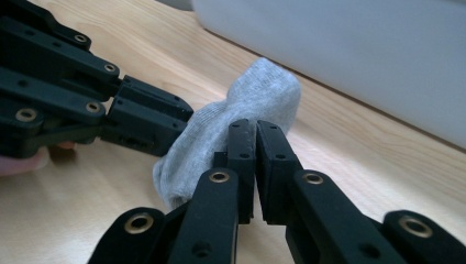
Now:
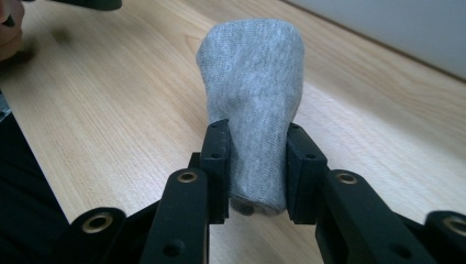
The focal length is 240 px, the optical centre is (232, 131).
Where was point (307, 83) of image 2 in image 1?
[291, 132]
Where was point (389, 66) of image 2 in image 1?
[362, 118]
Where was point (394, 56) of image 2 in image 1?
[364, 109]
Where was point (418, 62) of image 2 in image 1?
[384, 115]
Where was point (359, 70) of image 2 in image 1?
[337, 121]
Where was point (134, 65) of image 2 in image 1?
hidden
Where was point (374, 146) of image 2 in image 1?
[363, 195]
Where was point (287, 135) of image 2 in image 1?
on the gripper
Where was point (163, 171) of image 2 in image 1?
hidden
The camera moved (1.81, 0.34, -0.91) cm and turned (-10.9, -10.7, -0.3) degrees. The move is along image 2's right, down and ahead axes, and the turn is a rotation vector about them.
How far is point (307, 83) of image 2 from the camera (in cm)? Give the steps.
Match in image 1: (291, 132)
Lens distortion: small
Without the rotation = (291, 132) rotated by (10.9, 10.7, 0.3) degrees = (343, 85)
Disparity in x = 343 - 307 = 36 px
Pixels from centre = 343 - 232 = 111 px
Depth = (focal length * move right - pixels from centre * move ahead) / disparity = (240 * 1.81 - 111 * (-0.91)) / 36 = (434.4 - (-101.01)) / 36 = 535.41 / 36 = 14.9 cm
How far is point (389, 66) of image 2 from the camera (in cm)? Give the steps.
Match in image 1: (362, 118)
Lens distortion: small
Without the rotation = (362, 118) rotated by (10.9, 10.7, 0.3) degrees = (433, 67)
Disparity in x = 433 - 389 = 44 px
Pixels from centre = 433 - 232 = 201 px
Depth = (focal length * move right - pixels from centre * move ahead) / disparity = (240 * 1.81 - 201 * (-0.91)) / 44 = (434.4 - (-182.91)) / 44 = 617.31 / 44 = 14.0 cm
